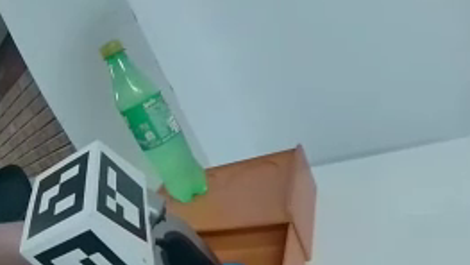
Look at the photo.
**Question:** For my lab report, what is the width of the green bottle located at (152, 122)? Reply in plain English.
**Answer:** The real-world width of the green bottle located at (152, 122) is close to 6.1 cm.

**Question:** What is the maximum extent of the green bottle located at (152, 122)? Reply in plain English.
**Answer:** The overall length of the green bottle located at (152, 122) works out to 23.6 cm.

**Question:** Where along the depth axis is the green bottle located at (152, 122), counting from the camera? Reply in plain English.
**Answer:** The z-distance from the camera to the green bottle located at (152, 122) is 33.1 cm.

